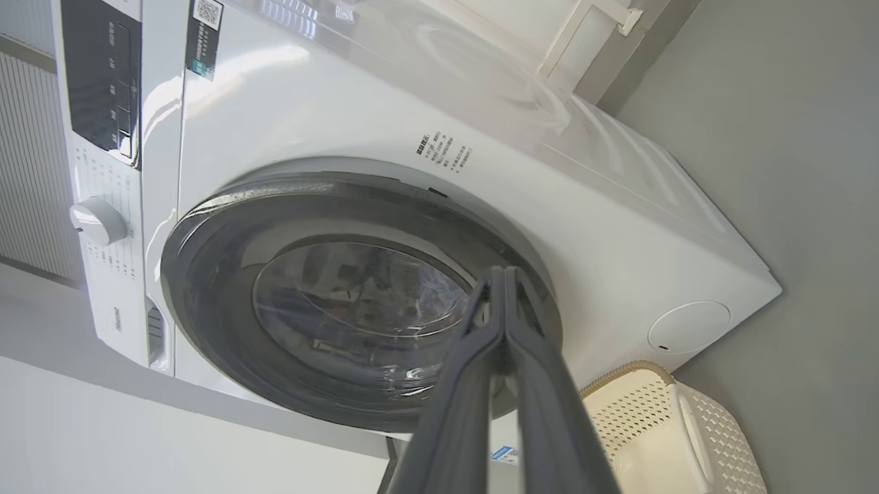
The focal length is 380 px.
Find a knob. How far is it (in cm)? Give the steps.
Position in the image: (98, 221)
Endpoints: (87, 199), (109, 244)
Apparent span = √((109 - 87)² + (244 - 199)²) = 50 px
Actual span ≈ 5.1 cm
Distance from the camera = focal length · actual span / apparent span = 380 · 5.1 / 50 = 38.8 cm
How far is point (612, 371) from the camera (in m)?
0.481
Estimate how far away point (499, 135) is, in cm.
33.9
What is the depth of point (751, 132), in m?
0.610
